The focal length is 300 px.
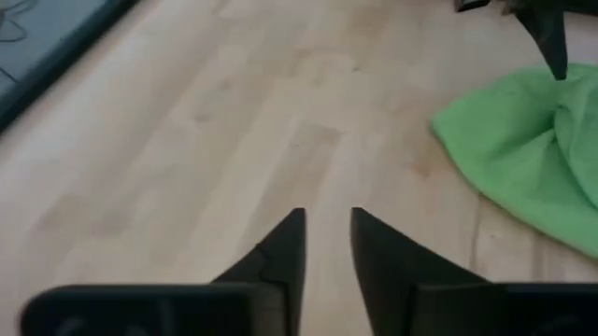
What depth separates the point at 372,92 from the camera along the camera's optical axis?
34.4 centimetres

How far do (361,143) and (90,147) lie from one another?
289mm

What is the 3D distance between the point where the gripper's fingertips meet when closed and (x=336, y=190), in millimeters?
180

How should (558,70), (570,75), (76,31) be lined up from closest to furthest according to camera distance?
(558,70) → (570,75) → (76,31)

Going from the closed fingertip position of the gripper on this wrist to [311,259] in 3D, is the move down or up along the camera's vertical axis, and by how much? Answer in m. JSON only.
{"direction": "down", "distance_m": 0.057}

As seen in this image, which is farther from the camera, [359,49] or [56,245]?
[359,49]

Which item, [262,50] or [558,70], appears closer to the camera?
[558,70]

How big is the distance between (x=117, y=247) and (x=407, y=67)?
1.188 ft

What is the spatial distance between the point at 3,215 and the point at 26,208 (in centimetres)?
2.1

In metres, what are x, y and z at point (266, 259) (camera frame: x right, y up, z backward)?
(-0.008, -0.020, -0.068)

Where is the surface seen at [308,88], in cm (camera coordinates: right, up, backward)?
(0.9, 9.6, -35.0)

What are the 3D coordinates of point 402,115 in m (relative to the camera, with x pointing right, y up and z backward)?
(0.109, 0.061, -0.327)

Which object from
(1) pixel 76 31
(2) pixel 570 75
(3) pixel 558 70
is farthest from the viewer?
(1) pixel 76 31

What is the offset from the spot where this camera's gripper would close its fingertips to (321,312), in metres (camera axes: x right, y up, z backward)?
(0.006, -0.093, -0.130)

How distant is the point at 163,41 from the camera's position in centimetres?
39.8

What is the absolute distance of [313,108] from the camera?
33.6cm

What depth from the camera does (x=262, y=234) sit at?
27.1 cm

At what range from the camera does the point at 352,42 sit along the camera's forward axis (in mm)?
384

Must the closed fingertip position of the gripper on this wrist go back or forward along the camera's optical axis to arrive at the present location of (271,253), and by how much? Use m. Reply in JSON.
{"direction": "back", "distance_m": 0.038}

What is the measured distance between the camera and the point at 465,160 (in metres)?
0.296

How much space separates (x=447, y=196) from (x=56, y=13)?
556mm

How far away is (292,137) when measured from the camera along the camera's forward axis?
31.8cm

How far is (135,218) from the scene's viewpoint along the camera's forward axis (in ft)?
0.927

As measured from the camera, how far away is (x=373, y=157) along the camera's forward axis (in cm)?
30.4

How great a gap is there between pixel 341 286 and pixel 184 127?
23.0 centimetres

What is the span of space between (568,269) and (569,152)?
104mm
